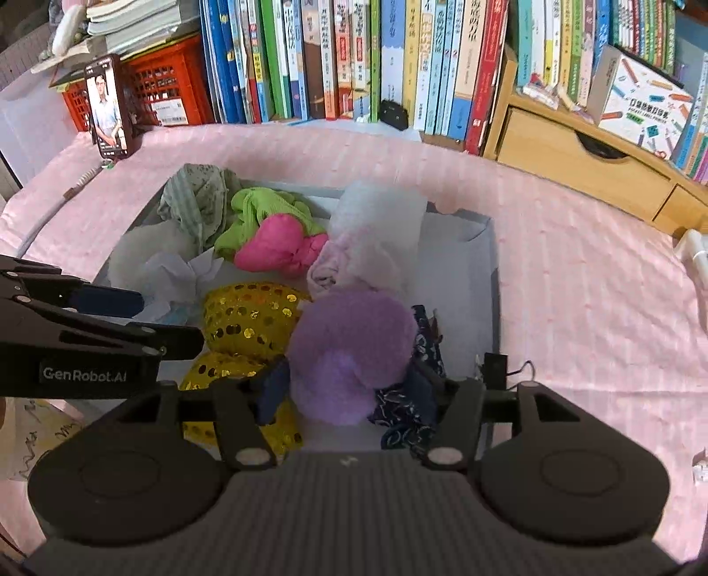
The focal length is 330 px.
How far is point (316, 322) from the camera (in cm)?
16.4
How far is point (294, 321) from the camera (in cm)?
19.6
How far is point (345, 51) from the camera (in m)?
0.324
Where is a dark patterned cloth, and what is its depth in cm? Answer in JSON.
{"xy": [406, 429], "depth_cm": 16.3}
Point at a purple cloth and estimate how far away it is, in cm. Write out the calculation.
Location: (352, 340)
Edge pixels: (331, 423), (364, 290)
Size in pixels = √((364 − 331)² + (423 − 290)²) = 137 px
Real size ≈ 7.0 cm
Distance from the camera = focal length × real size / size in pixels = 330 × 7.0 / 137 = 16.9 cm
